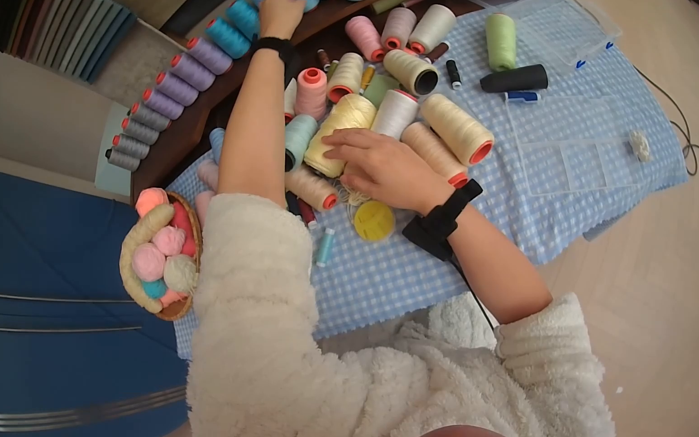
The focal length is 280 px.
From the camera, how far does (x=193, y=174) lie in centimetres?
61.1

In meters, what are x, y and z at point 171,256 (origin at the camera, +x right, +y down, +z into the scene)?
(-0.356, 0.072, 0.471)

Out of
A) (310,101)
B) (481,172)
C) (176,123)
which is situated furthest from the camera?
(176,123)

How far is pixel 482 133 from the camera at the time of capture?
0.30 meters

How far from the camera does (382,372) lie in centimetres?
24.3

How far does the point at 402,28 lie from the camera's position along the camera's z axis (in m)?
0.40

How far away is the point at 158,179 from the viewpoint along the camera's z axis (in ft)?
1.80

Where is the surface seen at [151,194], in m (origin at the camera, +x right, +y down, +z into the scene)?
(-0.420, -0.055, 0.481)

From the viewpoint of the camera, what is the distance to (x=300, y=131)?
16.30 inches

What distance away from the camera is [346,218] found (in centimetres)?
43.7

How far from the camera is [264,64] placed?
303 millimetres

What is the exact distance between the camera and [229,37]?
42.3 centimetres

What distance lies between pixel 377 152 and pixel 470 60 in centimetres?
27.1

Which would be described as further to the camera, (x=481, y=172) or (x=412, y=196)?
(x=481, y=172)

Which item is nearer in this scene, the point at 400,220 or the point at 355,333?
the point at 400,220

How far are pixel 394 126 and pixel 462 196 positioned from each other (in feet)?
0.47

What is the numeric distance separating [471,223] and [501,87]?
0.817ft

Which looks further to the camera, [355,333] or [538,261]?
[355,333]

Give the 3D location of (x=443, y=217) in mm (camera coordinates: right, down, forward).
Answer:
(105, -1, 302)

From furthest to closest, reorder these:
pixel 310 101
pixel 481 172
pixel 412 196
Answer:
1. pixel 310 101
2. pixel 481 172
3. pixel 412 196

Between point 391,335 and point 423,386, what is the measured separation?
34.9cm

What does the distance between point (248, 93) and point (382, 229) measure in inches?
10.45

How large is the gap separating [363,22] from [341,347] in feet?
2.26
